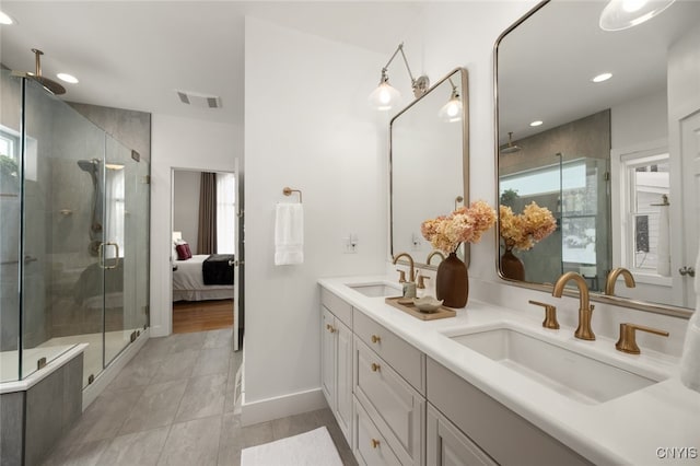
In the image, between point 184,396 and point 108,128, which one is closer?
point 184,396

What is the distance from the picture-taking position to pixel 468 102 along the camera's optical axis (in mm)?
1438

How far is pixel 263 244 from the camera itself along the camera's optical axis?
6.14 ft

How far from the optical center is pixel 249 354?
1825mm

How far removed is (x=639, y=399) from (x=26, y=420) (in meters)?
2.49

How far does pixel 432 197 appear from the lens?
1705mm

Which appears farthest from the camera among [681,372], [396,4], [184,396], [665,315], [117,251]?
[117,251]

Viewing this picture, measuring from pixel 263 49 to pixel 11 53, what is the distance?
7.00ft

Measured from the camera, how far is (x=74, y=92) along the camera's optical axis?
2.79 m

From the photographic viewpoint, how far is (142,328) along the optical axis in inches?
122

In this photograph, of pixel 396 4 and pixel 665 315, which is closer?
pixel 665 315

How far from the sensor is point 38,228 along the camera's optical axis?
75.0 inches

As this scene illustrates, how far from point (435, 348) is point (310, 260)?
4.32ft

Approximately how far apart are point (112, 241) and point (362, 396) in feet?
9.11

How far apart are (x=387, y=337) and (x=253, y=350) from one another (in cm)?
116

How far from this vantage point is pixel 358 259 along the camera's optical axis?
2.13 m

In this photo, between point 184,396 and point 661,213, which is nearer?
point 661,213

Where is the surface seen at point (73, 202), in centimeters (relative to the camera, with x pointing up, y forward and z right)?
(25, 226, -229)

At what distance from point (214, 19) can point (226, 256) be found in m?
4.11

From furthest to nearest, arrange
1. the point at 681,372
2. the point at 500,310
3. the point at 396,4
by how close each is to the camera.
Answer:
1. the point at 396,4
2. the point at 500,310
3. the point at 681,372

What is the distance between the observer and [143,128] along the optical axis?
319 centimetres

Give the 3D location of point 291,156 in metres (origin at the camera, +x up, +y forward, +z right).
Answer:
(0.54, 1.94, -0.42)

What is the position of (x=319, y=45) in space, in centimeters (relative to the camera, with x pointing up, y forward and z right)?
(140, 203, -22)
